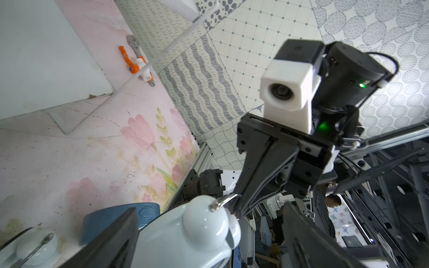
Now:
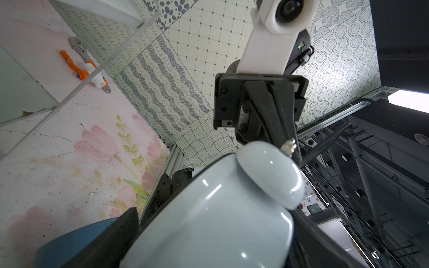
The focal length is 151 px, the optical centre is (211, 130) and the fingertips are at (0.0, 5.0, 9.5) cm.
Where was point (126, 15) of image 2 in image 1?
[188, 8]
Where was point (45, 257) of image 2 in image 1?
[89, 224]
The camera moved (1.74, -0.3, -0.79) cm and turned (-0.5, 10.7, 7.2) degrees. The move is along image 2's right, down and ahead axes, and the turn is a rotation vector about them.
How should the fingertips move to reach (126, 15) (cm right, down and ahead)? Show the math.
In image 1: (188, 8)
Lens distortion: small, but non-square pixels can throw off triangulation
Depth by eye ≈ 14.5 cm
Right of the camera ≈ -8.2 cm
Down from the camera ≈ -10.4 cm
From the fingertips = (right, down, depth) - fingertips = (-8.2, -10.4, 14.5) - (0.0, 5.0, 9.5) = (-8.2, -15.4, 5.0) cm
If I closed now, would that point be between the fingertips? no
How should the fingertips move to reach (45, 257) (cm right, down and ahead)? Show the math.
In image 1: (89, 224)
Lens distortion: small
Corrected for the turn = (89, 224) rotated by (0.5, -10.7, -7.2) degrees = (51, 259)
Disparity in x = 51 - 45 = 6 px, too small to triangulate
Depth by eye ≈ 20.0 cm
Right of the camera ≈ -22.1 cm
Down from the camera ≈ 15.9 cm
From the fingertips = (right, down, depth) - fingertips = (-22.1, 15.9, 20.0) - (0.0, 5.0, 9.5) = (-22.1, 10.9, 10.5) cm
If I closed now, would that point be between the fingertips? no
